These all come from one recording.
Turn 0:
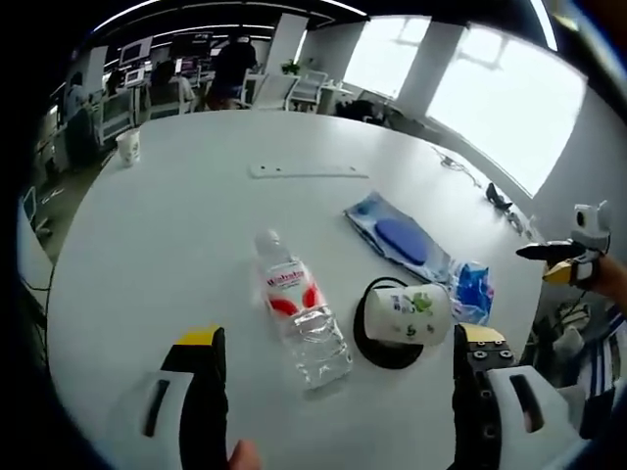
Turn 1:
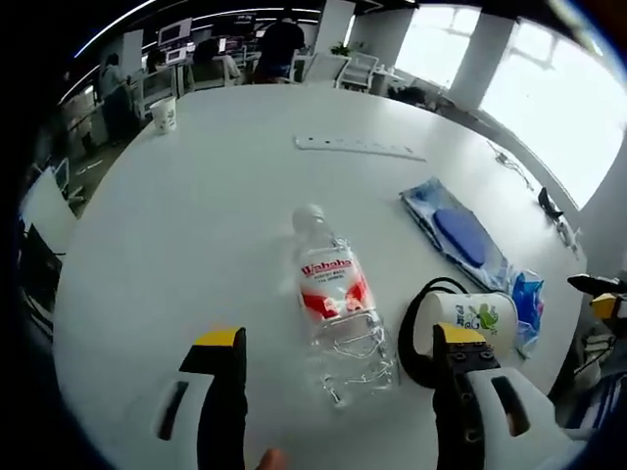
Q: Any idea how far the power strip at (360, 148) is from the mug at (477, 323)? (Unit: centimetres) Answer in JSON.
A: {"result_cm": 36.2}
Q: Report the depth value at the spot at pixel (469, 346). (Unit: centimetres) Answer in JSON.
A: {"result_cm": 7.6}
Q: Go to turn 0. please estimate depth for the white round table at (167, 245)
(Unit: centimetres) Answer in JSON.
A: {"result_cm": 22.0}
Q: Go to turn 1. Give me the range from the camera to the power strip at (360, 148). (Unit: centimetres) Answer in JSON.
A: {"result_cm": 37.9}
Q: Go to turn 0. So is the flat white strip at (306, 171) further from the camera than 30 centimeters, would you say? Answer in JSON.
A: {"result": true}
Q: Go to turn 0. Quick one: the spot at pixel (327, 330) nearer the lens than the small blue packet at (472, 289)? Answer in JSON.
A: {"result": true}
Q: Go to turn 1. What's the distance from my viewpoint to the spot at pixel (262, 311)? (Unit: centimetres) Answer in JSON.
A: {"result_cm": 16.9}
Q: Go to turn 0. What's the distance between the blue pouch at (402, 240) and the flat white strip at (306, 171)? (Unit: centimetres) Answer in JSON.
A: {"result_cm": 25.4}
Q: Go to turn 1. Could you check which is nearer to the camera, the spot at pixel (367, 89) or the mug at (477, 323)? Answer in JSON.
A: {"result": "mug at (477, 323)"}
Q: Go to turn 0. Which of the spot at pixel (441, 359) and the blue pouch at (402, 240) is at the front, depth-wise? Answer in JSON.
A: {"result": "spot at pixel (441, 359)"}
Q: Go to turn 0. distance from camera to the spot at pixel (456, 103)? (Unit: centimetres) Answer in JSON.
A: {"result_cm": 177.5}
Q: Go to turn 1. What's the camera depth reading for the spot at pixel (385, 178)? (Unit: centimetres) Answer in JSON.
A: {"result_cm": 33.0}
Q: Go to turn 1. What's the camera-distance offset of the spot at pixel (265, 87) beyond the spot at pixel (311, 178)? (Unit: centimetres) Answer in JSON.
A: {"result_cm": 30.9}
